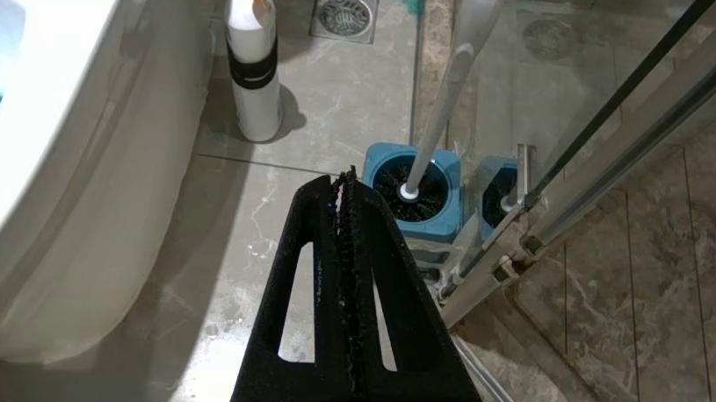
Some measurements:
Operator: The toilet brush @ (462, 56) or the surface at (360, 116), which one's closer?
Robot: toilet brush @ (462, 56)
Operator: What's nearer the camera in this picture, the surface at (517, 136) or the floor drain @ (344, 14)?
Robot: surface at (517, 136)
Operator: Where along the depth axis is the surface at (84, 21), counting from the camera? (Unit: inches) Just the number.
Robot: 13.9
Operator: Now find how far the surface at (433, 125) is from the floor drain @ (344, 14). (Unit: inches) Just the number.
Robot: 17.7
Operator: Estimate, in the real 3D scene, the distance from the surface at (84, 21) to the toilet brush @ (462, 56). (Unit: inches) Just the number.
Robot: 9.9
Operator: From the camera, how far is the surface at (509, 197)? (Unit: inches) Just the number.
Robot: 16.7
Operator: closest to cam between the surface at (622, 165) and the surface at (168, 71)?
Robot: surface at (622, 165)
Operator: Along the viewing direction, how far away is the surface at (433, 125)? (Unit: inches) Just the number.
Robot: 18.8
